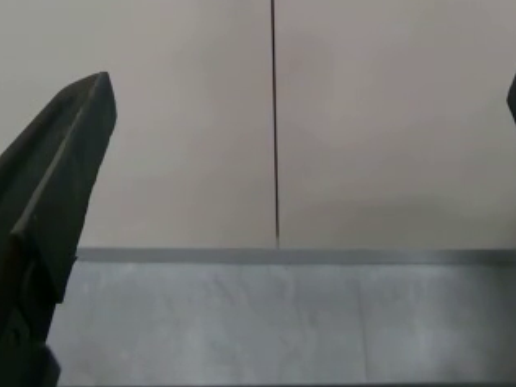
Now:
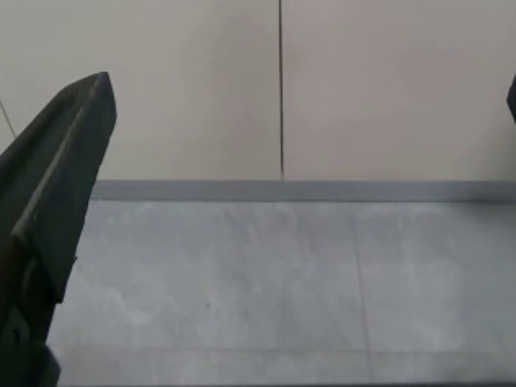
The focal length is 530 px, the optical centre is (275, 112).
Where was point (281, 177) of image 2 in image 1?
[275, 244]
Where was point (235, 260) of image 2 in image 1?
[225, 336]
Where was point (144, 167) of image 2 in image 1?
[120, 233]
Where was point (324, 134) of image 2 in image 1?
[325, 201]
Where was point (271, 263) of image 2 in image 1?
[266, 340]
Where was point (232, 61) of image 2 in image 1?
[218, 125]
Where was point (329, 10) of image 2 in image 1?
[332, 71]
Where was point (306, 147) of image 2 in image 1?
[305, 214]
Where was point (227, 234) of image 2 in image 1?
[216, 303]
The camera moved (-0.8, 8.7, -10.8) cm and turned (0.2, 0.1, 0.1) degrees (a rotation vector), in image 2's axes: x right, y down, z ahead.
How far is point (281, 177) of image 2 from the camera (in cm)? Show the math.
Match in image 1: (275, 244)
Lens distortion: small
With the camera's turn undone = (275, 244) rotated by (-0.2, -0.1, -0.1) degrees = (274, 246)
Parallax in y = 246 - 177 = 69 px
Pixels from centre = 246 - 112 = 134 px
Depth = (focal length × move down - pixels from centre × move ahead) / parallax = (530 × 8.7 - 134 × (-10.8)) / 69 = (4611 - (-1447.2)) / 69 = 6058.2 / 69 = 87.8 cm
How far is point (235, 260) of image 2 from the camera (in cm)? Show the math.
Match in image 1: (225, 336)
Lens distortion: small
With the camera's turn undone = (225, 336) rotated by (-0.2, -0.1, -0.1) degrees = (224, 338)
Parallax in y = 338 - 260 = 78 px
Pixels from centre = 338 - 112 = 226 px
Depth = (focal length × move down - pixels from centre × move ahead) / parallax = (530 × 8.7 - 226 × (-10.8)) / 78 = (4611 - (-2440.8)) / 78 = 7051.8 / 78 = 90.4 cm
